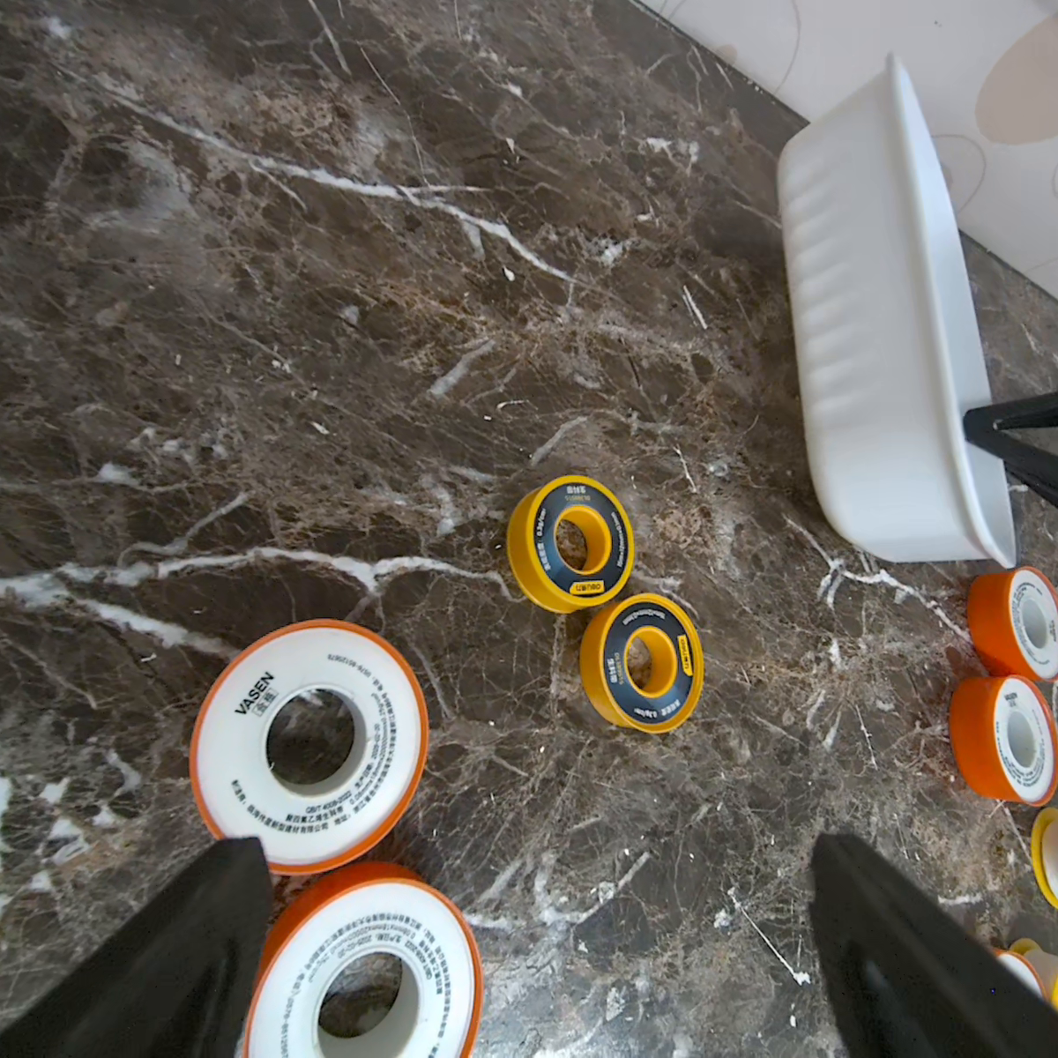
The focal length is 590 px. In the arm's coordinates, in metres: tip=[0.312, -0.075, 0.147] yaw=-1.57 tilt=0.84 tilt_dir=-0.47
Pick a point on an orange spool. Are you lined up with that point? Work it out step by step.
Orange spool: at (234, 760)
Where the gripper would land if lowered straight down: (374, 778)
Offset right in the image ≈ -0.043 m
Offset up in the image ≈ 0.008 m
Image right, in the arm's axes = (cos(yaw), sin(yaw)) = (cos(-1.57), sin(-1.57)) = (0.001, -1.000)
Image up, in the arm's axes = (-sin(yaw), cos(yaw)) = (1.000, 0.001)
Move = offset right × image right + offset up × image up = -0.043 × (0.001, -1.000) + 0.008 × (1.000, 0.001) = (0.008, 0.043) m
Target = tip + move = (0.312, -0.075) + (0.008, 0.043) = (0.320, -0.032) m
Length of the move = √(0.008² + 0.043²) = 0.044 m
Lined up (within 0.02 m)? 0.044 ≥ 0.02, so no
